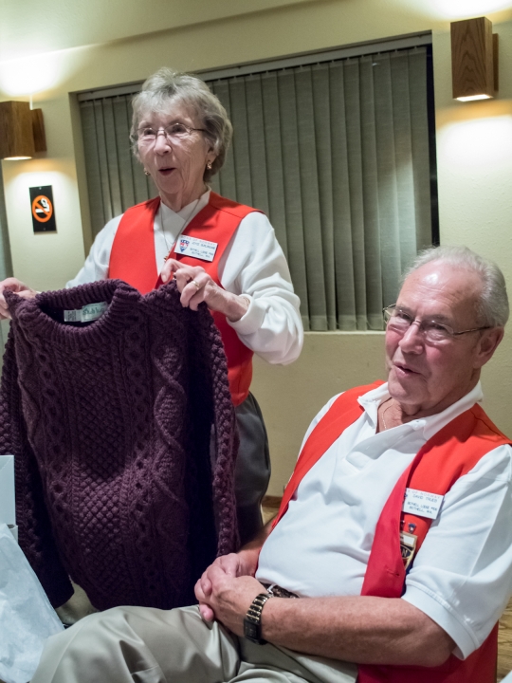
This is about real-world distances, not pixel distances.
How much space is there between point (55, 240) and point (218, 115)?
97.5 inches

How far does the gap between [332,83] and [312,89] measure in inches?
4.2

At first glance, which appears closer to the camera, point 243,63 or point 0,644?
point 0,644

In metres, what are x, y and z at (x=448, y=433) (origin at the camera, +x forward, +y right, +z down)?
(1.39, 0.39, 0.18)

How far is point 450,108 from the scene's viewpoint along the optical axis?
3100 mm

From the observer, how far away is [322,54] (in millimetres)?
3426

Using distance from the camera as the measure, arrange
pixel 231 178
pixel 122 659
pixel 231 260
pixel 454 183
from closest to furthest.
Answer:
pixel 122 659
pixel 231 260
pixel 454 183
pixel 231 178

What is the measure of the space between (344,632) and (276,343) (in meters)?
0.70

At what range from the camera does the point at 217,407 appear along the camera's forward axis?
1467 millimetres

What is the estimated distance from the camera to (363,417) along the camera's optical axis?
5.22ft

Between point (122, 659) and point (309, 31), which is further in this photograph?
point (309, 31)

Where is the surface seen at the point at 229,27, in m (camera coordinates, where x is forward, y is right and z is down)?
(3.51, -0.13, -1.60)

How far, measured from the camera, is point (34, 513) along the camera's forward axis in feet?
5.25

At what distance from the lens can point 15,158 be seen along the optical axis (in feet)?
13.1

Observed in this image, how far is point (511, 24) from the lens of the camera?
2.93 meters

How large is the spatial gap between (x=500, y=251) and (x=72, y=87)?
8.27 feet

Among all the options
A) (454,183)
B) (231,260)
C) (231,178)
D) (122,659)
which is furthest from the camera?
(231,178)

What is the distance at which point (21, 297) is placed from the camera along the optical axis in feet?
4.88

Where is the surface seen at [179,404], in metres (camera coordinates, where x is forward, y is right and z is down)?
(1.47, -0.16, 0.13)

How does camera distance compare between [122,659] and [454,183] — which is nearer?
[122,659]

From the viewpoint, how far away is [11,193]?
4.20 meters

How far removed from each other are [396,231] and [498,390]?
0.92m

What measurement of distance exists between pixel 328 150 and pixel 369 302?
0.81m
